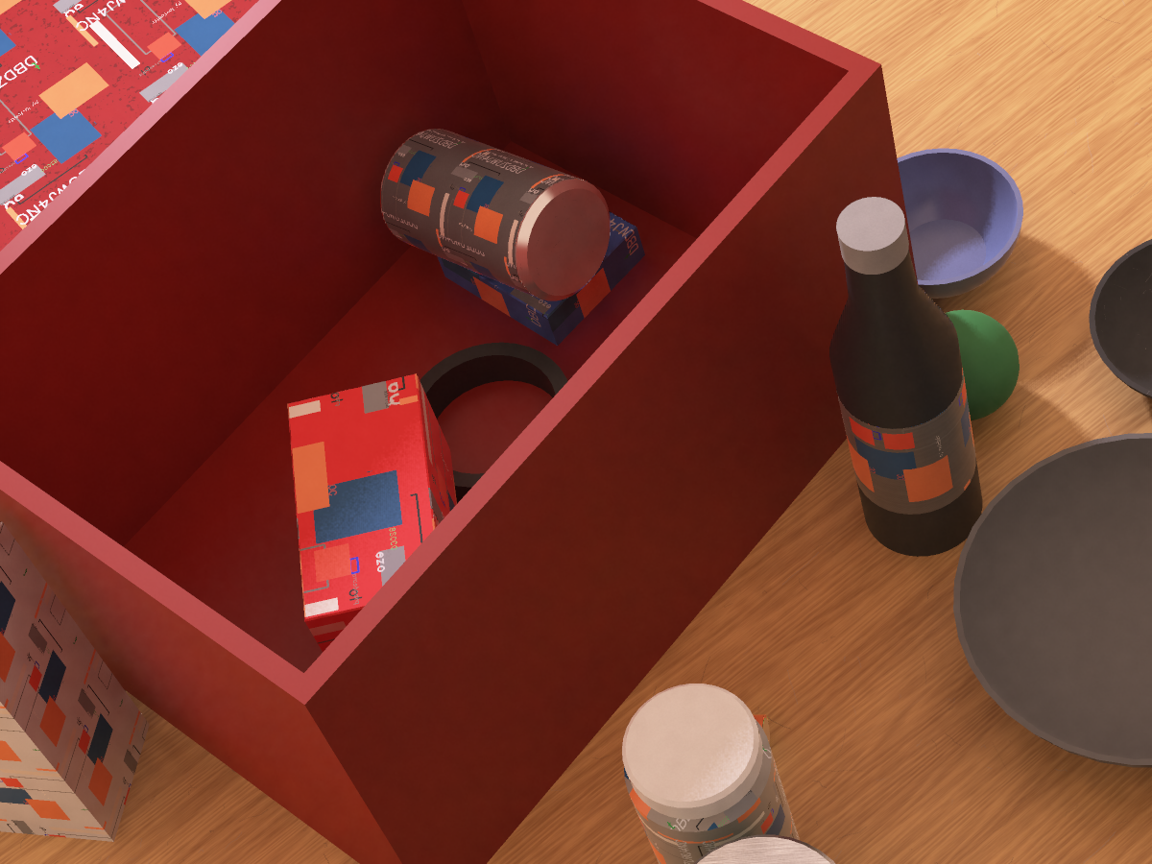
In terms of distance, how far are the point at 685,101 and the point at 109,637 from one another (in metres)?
0.396

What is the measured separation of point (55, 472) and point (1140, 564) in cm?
54.9

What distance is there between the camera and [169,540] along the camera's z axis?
140.9 cm

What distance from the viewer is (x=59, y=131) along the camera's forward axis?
254.3cm

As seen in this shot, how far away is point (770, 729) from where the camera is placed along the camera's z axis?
4.175 ft

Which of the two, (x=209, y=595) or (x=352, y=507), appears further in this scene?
(x=209, y=595)

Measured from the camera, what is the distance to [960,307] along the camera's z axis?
4.560 ft

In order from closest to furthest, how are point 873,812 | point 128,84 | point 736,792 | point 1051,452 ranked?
point 736,792
point 873,812
point 1051,452
point 128,84

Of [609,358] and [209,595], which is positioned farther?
[209,595]

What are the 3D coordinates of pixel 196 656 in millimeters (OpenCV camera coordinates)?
(-168, 99, 1156)

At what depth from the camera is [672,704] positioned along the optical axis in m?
1.128

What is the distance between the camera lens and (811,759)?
1.258m

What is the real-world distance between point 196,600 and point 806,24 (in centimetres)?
59.4

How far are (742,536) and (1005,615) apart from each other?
0.140 metres

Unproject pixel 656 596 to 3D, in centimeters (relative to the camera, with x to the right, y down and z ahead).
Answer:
(3.9, 8.0, 127.3)

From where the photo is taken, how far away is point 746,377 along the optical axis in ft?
4.075

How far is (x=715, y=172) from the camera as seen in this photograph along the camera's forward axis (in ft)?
4.507
